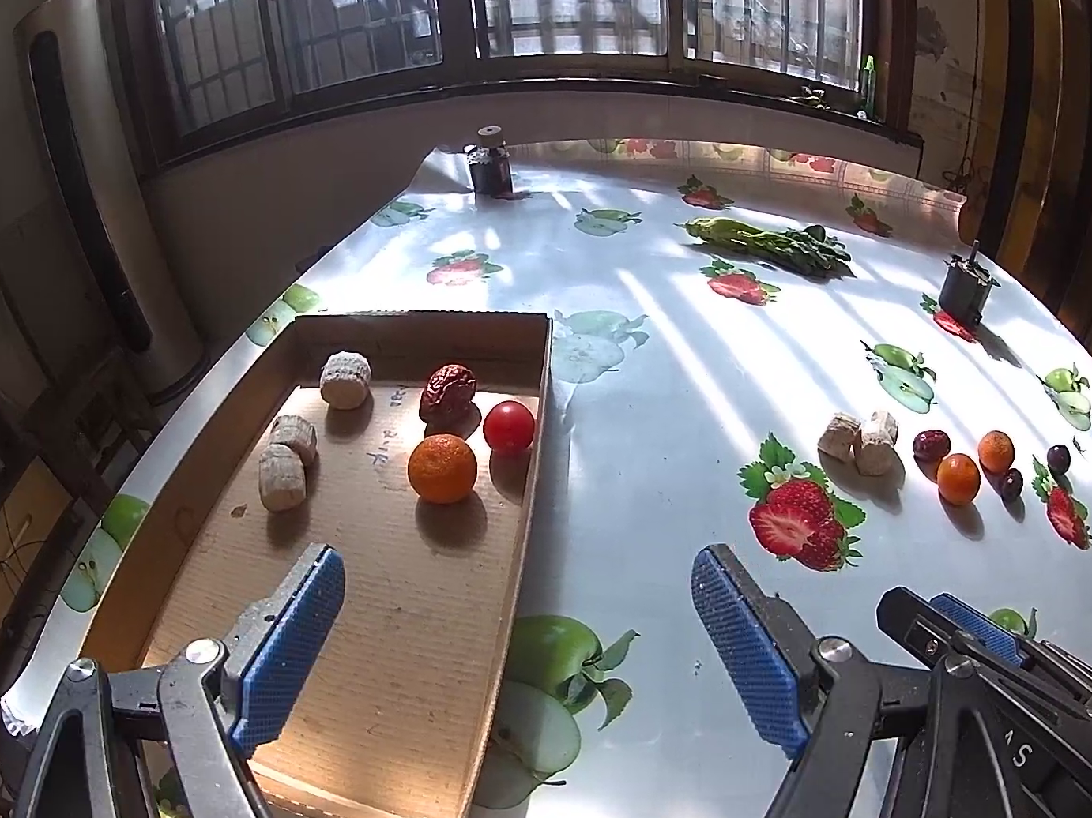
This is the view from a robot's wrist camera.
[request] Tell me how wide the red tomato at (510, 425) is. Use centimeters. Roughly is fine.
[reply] 3
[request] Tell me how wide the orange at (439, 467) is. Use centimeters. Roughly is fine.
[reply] 4
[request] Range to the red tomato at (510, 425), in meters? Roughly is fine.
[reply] 0.27
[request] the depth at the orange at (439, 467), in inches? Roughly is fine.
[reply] 9
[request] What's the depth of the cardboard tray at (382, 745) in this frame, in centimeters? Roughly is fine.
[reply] 16
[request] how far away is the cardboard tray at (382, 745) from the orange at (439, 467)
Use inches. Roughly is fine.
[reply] 5
